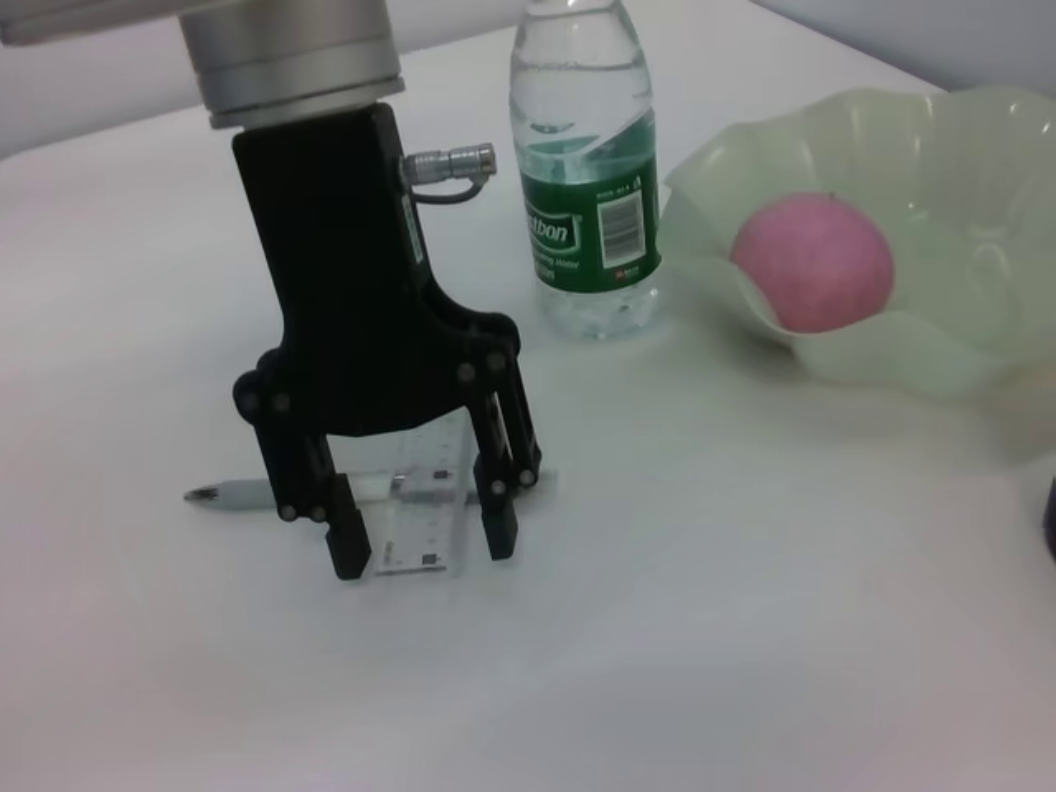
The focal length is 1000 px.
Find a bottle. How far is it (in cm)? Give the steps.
Location: (588, 183)
Edge pixels: (521, 173), (655, 163)
Apparent size = sqrt((655 - 521)^2 + (173 - 163)^2) = 134 px
Physical size ≈ 5.7 cm
Distance = focal length * physical size / apparent size = 1000 * 5.7 / 134 = 42.5 cm
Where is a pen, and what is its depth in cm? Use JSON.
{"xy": [249, 492], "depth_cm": 40.1}
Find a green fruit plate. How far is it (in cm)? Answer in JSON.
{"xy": [941, 355], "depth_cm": 35.1}
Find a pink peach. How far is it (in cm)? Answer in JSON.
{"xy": [812, 259], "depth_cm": 39.9}
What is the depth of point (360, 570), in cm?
35.7
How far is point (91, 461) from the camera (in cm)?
43.9
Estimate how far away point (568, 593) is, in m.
0.345
